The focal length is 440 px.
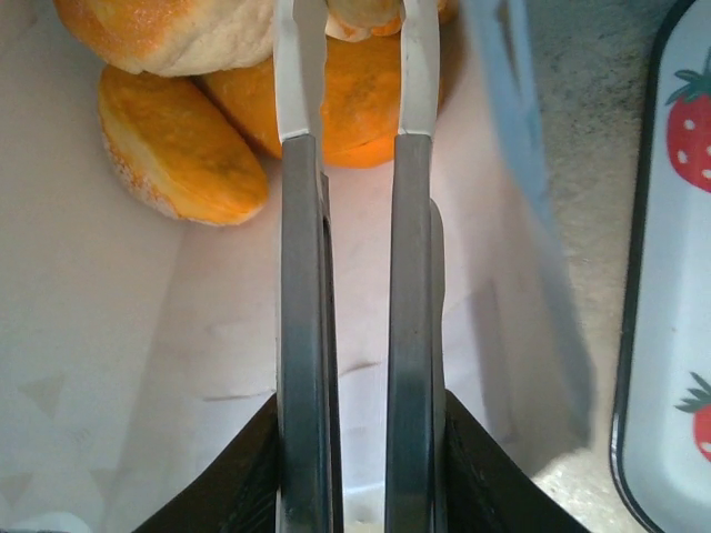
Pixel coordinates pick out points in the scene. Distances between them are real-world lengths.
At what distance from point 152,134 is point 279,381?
0.180 meters

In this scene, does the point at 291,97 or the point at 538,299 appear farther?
the point at 538,299

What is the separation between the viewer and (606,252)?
0.217 metres

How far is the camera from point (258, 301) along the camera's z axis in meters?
0.320

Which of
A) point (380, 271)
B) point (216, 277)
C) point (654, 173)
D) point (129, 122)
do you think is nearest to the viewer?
point (654, 173)

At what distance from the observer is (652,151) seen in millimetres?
192

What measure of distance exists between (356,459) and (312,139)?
0.841ft

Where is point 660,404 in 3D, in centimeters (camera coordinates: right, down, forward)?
(14.7, 6.8, 20.8)

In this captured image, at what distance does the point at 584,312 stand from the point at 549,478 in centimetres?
9.5

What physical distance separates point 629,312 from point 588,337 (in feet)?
0.094

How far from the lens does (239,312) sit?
32.9 centimetres

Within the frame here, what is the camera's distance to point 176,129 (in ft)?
0.712

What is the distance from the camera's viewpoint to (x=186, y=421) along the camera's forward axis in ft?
1.202

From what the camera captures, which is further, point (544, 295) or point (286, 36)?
point (544, 295)

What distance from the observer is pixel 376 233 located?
27.3cm

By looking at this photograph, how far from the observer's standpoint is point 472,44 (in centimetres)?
23.7

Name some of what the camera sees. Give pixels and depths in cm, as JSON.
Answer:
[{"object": "orange loaf", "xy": [356, 106], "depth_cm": 19.0}, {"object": "white bag wall", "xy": [122, 355], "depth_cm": 39.2}, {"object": "sugared roll", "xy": [178, 150], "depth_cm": 21.4}]

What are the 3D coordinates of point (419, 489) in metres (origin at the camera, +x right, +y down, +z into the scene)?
(0.011, 0.039, 0.074)
